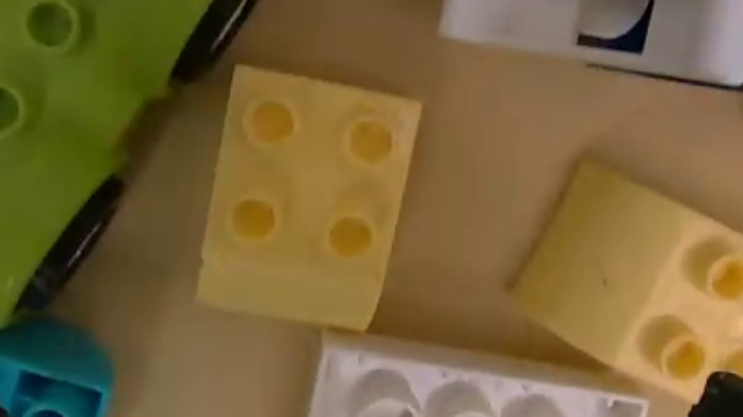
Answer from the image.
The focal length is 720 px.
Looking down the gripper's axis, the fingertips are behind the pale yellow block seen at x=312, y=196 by 0.04 meters.
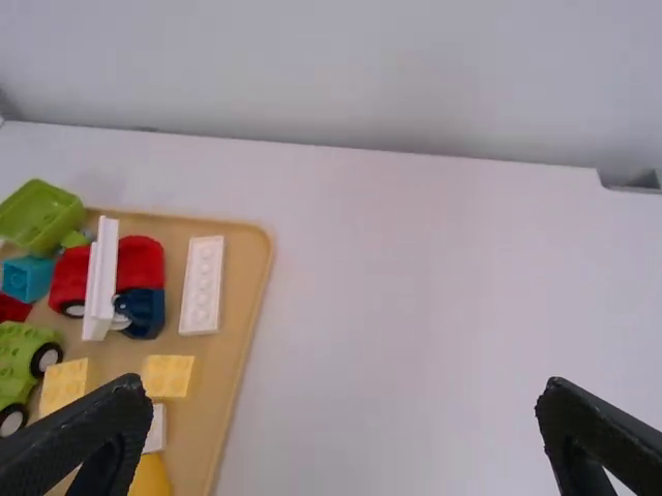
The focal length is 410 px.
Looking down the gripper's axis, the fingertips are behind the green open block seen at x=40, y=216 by 0.29 meters.
